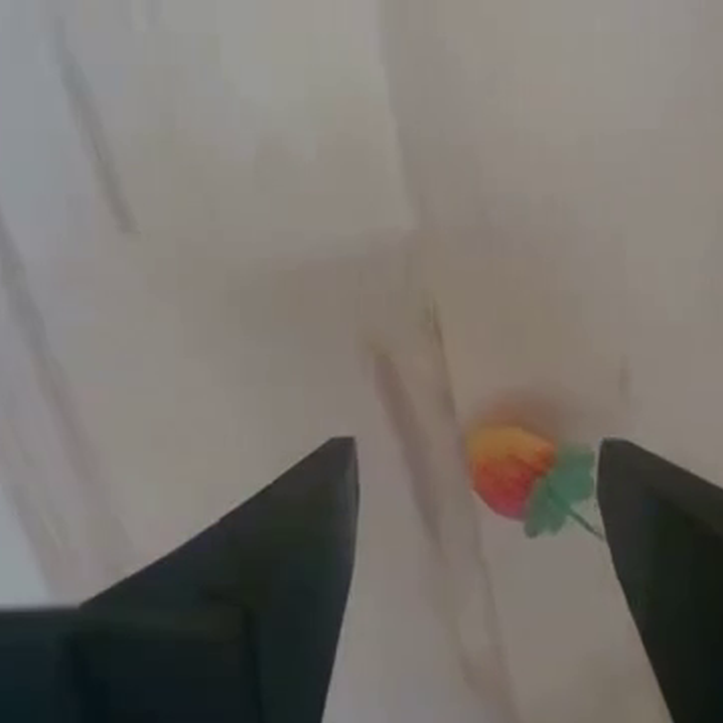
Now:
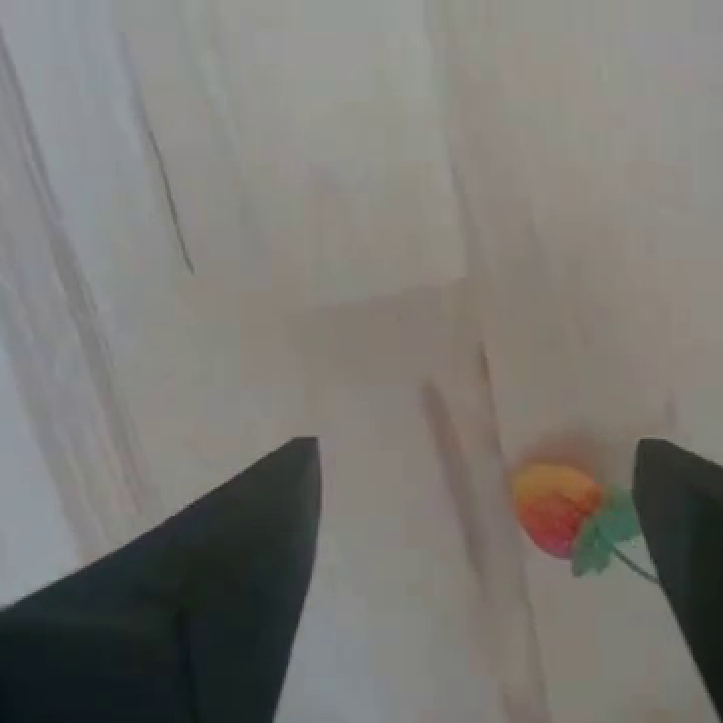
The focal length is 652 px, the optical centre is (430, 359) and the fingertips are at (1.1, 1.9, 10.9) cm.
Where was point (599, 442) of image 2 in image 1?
[552, 402]
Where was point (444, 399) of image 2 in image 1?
[392, 358]
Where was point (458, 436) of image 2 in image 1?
[409, 397]
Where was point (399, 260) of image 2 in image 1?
[345, 214]
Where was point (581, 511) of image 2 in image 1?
[533, 472]
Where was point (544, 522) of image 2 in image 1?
[498, 484]
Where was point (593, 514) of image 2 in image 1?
[545, 474]
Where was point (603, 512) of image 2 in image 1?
[556, 472]
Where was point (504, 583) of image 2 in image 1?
[460, 545]
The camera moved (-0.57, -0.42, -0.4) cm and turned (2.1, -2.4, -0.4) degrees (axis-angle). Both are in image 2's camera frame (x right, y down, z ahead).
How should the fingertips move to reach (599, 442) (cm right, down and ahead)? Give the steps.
Match in image 1: (552, 402)
Lens distortion: small
With the camera's turn undone = (552, 402) rotated by (-2.1, 2.4, 0.4) degrees = (581, 428)
Shift in x = 581 - 599 = -18 px
Pixels from centre = 581 - 430 = 151 px
Depth = (focal length * move right - pixels from centre * move ahead) / shift = (652 * (-0.57) - 151 * (-0.4)) / (-18) = (-371.64 - (-60.4)) / (-18) = -311.24 / (-18) = 17.3 cm
Right of the camera = (x - centre x) * depth / focal length = (599 - 430) * 17.3 / 652 = 4.5 cm
Down from the camera = (y - centre y) * depth / focal length = (442 - 359) * 17.3 / 652 = 2.2 cm
Offset = (right, down, depth) - fingertips = (4.5, 2.2, 17.3) - (1.1, 1.9, 10.9) = (3.4, 0.3, 6.4) cm
Would the fingertips close on that exact spot? no
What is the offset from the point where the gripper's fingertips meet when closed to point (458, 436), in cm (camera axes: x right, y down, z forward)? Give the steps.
Match in image 1: (409, 397)
Lens distortion: small
With the camera's turn undone = (409, 397) rotated by (-2.1, 2.4, 0.4) degrees = (436, 421)
Shift in x = 436 - 458 = -22 px
Pixels from centre = 436 - 430 = 6 px
Depth = (focal length * move right - pixels from centre * move ahead) / shift = (652 * (-0.57) - 6 * (-0.4)) / (-22) = (-371.64 - (-2.4)) / (-22) = -369.24 / (-22) = 16.8 cm
Right of the camera = (x - centre x) * depth / focal length = (458 - 430) * 16.8 / 652 = 0.7 cm
Down from the camera = (y - centre y) * depth / focal length = (436 - 359) * 16.8 / 652 = 2.0 cm
Offset = (right, down, depth) - fingertips = (0.7, 2.0, 16.8) - (1.1, 1.9, 10.9) = (-0.4, 0.1, 5.9) cm
Would the fingertips close on that exact spot? no
